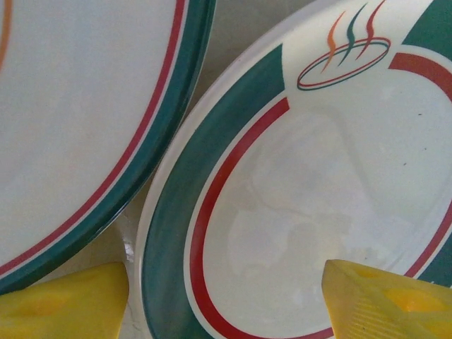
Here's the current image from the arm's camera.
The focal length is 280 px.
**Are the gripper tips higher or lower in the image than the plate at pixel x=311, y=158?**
lower

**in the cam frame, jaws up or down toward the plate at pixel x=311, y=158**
up

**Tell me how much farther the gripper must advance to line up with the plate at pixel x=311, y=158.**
roughly 0.031 m

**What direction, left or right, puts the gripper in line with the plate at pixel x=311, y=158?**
right

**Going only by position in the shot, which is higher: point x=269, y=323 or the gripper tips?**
the gripper tips

